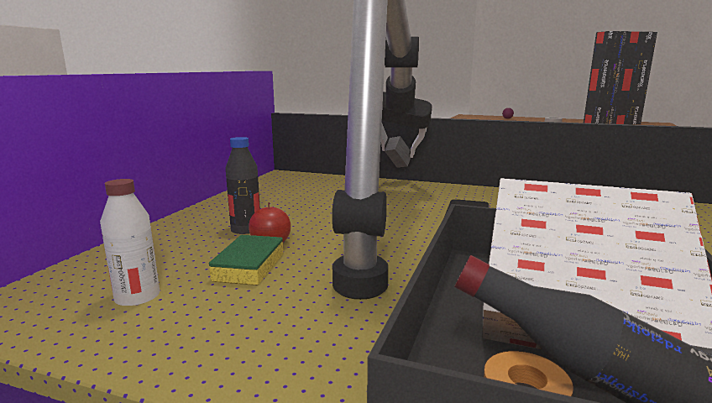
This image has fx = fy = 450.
Operator: Check which of the bottle located at [242, 185] and the surface at [432, 154] is farther from the camera.
(A) the bottle located at [242, 185]
(B) the surface at [432, 154]
Robot: (B)
Operator: Identify whichever of the box located at [604, 253] and the block located at [398, 152] lies farther from the camera.
(A) the box
(B) the block
Robot: (B)
Operator: I'm trying to figure out if the surface at [480, 328] or the surface at [526, 293] is closer to the camera. Which?
(A) the surface at [526, 293]
(B) the surface at [480, 328]
Robot: (A)
Operator: How far off is the surface at [543, 368] from whoever took this picture?
(A) 208 millimetres
(B) 392 millimetres
Robot: (B)
Operator: Which has the lower depth value, the surface at [127, 320] or the surface at [630, 345]?
(A) the surface at [127, 320]
(B) the surface at [630, 345]
Robot: (B)
Operator: I need to know: is the surface at [290, 291] over 200 millimetres from the camera?
(A) No
(B) Yes
Robot: (B)
